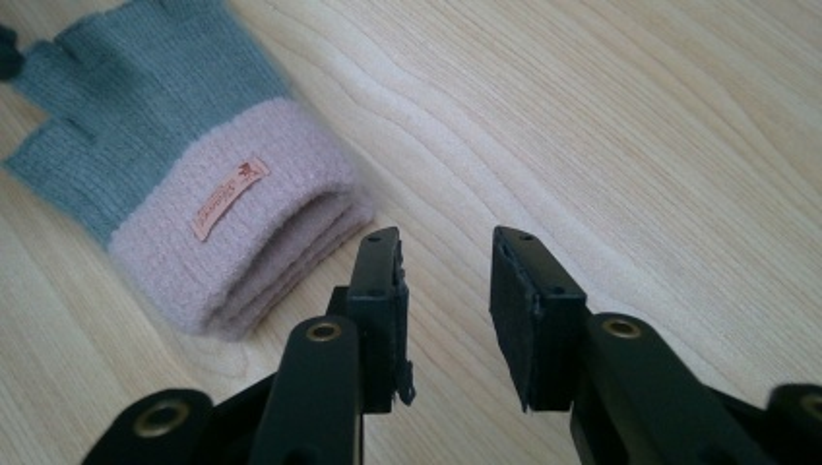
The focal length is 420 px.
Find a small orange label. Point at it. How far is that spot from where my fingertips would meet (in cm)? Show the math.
Where the fingertips would meet: pixel (443, 256), depth ≈ 11.2 cm
Small orange label: pixel (252, 169), depth ≈ 14.1 cm
Ahead = object depth − fingertip depth = 14.1 − 11.2 = 2.9 cm
Right of the fingertips ≈ -6.1 cm
Down from the fingertips ≈ -2.8 cm
Total distance = √(ahead² + right² + down²) = √(2.9² + (-6.1)² + (-2.8)²) = 7.3 cm
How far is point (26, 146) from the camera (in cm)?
16.4
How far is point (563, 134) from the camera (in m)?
0.187
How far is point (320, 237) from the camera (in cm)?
15.8
